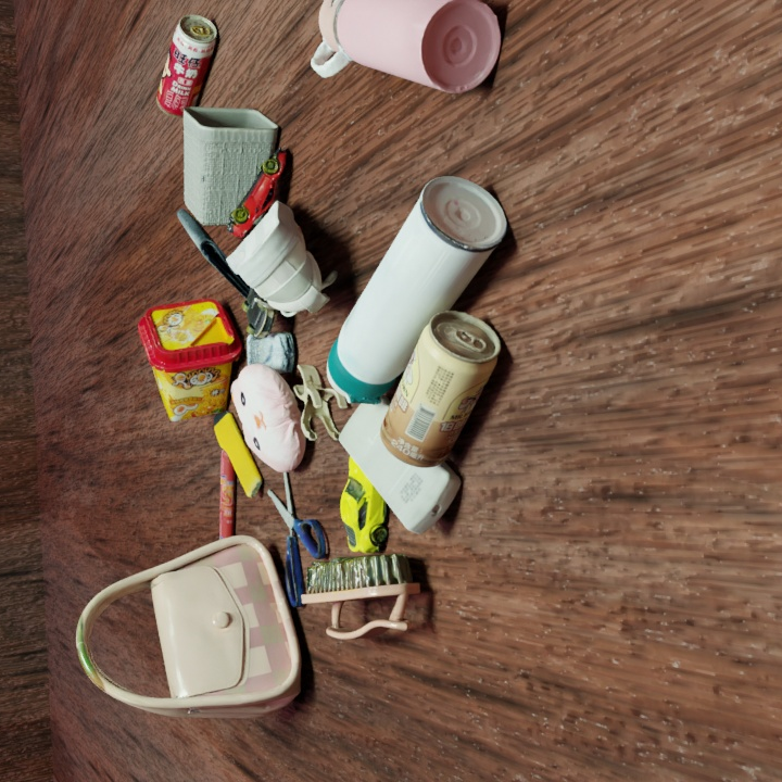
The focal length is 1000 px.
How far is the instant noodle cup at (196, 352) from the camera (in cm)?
126.0
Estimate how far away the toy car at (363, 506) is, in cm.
90.3
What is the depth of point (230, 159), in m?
1.082
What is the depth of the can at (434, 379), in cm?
74.9
